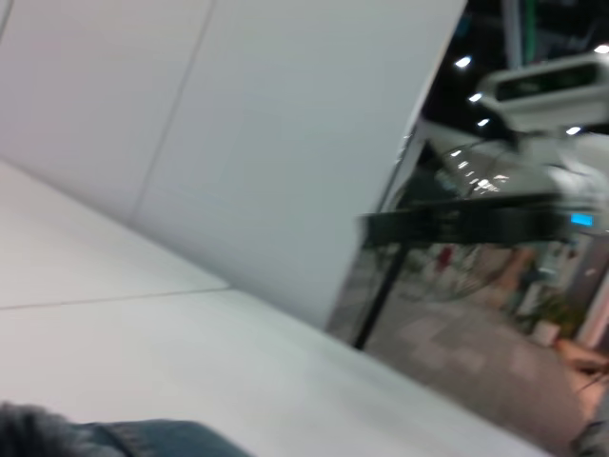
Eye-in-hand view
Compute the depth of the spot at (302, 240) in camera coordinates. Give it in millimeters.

893 millimeters.

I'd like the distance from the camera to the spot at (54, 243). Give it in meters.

0.737 meters.

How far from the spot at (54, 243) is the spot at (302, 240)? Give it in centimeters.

35.0 centimeters.

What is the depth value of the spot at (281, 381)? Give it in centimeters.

59.8 centimeters.

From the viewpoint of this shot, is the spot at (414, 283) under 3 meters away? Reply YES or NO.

NO.

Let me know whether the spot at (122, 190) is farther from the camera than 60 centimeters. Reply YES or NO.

YES.

